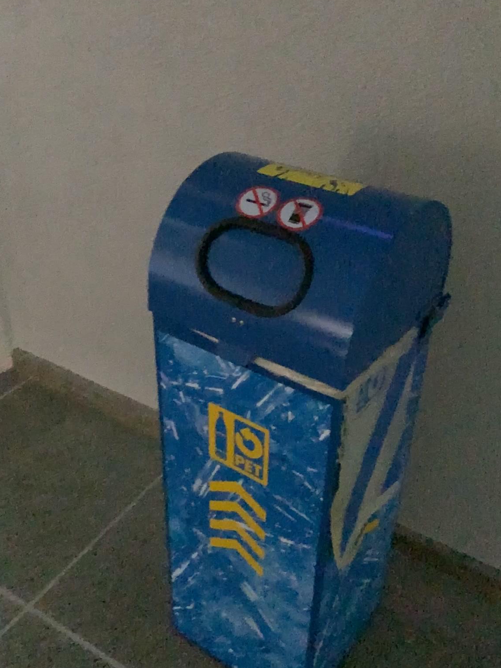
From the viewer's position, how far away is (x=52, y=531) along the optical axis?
188 centimetres

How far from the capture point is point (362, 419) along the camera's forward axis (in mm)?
1128

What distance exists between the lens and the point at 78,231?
2.02m

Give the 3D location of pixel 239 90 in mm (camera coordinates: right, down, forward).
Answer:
(-22, -530, 1515)

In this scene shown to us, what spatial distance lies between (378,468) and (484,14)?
0.82 m

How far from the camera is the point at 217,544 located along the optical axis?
1391 millimetres

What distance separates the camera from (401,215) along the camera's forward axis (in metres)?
1.01

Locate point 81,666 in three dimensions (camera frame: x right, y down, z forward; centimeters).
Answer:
(-38, 74, 157)

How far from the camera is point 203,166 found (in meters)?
1.16

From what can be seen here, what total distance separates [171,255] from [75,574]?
1.04 meters

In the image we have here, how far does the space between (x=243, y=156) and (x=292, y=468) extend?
1.84 feet

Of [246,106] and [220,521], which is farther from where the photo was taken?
[246,106]

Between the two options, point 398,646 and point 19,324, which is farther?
point 19,324

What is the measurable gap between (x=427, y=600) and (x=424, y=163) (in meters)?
1.06

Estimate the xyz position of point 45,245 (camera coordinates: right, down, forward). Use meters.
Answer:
(-0.63, -0.27, 2.14)

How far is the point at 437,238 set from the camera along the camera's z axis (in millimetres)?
1134

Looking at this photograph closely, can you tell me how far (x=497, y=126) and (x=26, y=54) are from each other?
1225 mm

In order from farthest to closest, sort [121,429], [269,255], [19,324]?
[19,324]
[121,429]
[269,255]

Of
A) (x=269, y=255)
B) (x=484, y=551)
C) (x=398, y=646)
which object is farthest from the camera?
(x=484, y=551)

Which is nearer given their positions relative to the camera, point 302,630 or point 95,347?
point 302,630

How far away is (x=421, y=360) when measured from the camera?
129 centimetres

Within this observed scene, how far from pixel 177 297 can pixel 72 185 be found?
3.21 feet

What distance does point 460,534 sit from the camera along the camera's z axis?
69.7 inches
